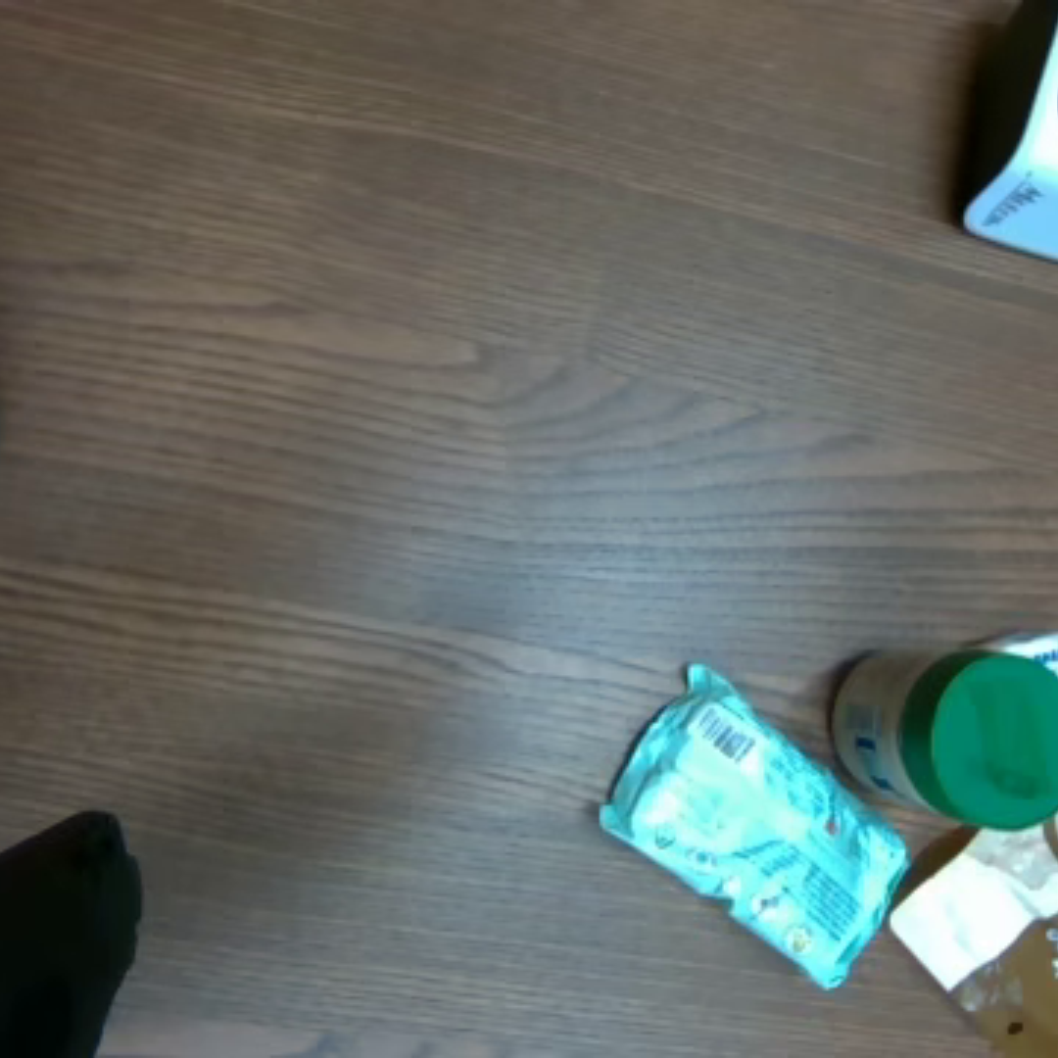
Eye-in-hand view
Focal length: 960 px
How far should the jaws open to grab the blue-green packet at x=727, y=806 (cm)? 7.0 centimetres
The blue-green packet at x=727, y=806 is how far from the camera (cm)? 39.0 centimetres
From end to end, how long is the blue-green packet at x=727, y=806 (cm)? 12.1 centimetres
